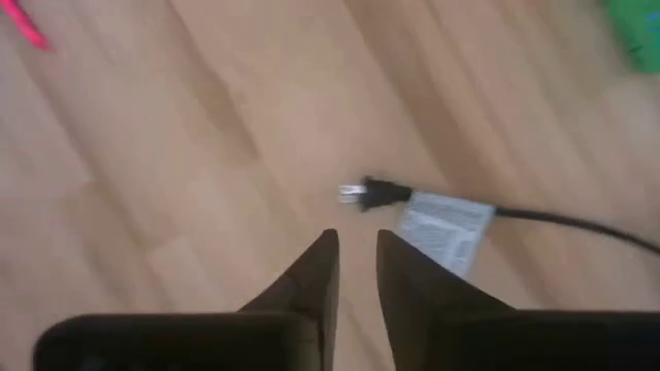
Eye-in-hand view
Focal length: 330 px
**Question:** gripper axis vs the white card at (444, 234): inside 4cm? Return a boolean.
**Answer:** false

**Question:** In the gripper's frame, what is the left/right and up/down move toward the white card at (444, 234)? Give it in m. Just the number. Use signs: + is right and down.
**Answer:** (0.075, 0.061)

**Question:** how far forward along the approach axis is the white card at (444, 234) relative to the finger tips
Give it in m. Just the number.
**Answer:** 0.120

